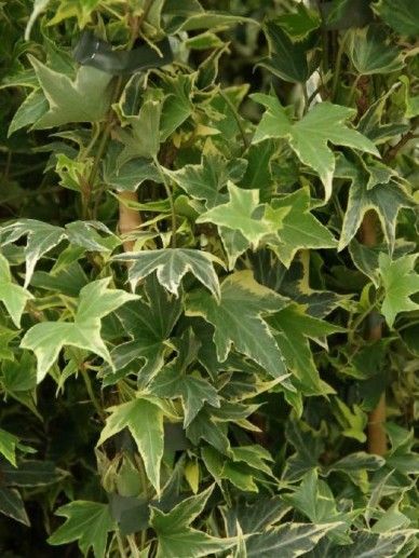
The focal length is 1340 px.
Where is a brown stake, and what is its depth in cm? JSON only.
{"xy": [374, 336], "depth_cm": 77.1}
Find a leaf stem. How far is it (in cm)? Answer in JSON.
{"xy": [170, 201], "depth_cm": 66.0}
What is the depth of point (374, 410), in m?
0.795
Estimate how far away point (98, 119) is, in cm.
65.9
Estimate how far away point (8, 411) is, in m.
0.821
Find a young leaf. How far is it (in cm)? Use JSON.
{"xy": [312, 134], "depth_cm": 65.0}
